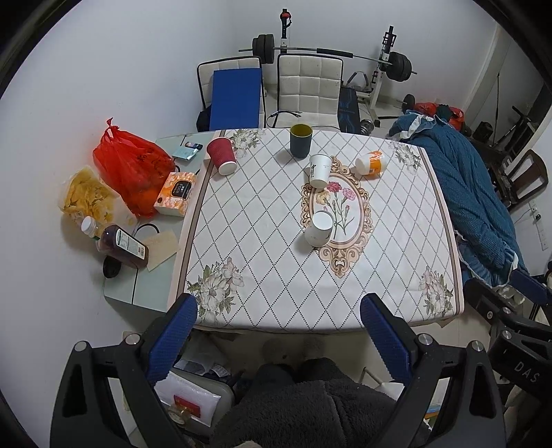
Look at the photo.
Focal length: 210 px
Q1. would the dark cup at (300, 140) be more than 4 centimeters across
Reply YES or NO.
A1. YES

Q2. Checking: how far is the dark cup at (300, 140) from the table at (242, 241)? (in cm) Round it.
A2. about 36 centimeters

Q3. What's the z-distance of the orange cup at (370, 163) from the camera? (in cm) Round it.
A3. about 61 centimeters

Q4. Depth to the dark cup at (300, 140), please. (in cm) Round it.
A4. about 61 centimeters

